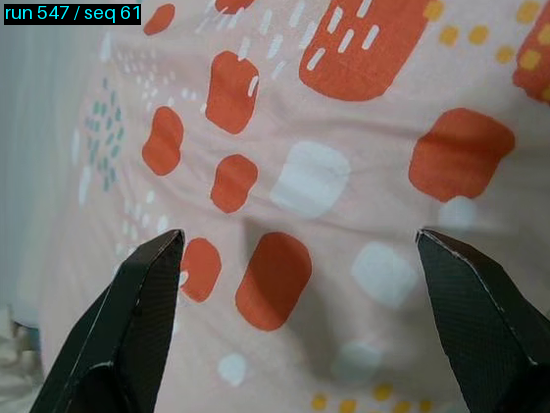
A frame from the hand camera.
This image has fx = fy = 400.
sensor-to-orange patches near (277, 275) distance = 142 millimetres
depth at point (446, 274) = 97 millimetres
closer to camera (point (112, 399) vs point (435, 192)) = Point (112, 399)
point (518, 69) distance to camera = 100 millimetres
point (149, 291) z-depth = 82 millimetres
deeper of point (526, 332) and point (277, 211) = Point (277, 211)
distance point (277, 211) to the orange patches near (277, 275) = 23 millimetres
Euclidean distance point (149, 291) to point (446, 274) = 69 millimetres
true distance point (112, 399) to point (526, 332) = 74 millimetres
